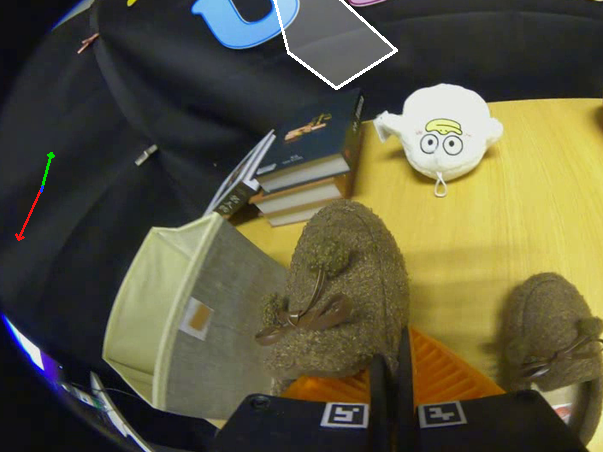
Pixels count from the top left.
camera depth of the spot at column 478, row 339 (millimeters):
218
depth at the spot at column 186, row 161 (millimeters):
1099
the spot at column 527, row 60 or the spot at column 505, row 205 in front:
spot at column 505, row 205
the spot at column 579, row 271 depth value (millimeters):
180
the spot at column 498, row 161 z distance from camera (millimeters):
345
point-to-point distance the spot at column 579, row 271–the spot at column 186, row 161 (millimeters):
1258
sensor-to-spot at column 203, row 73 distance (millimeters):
749
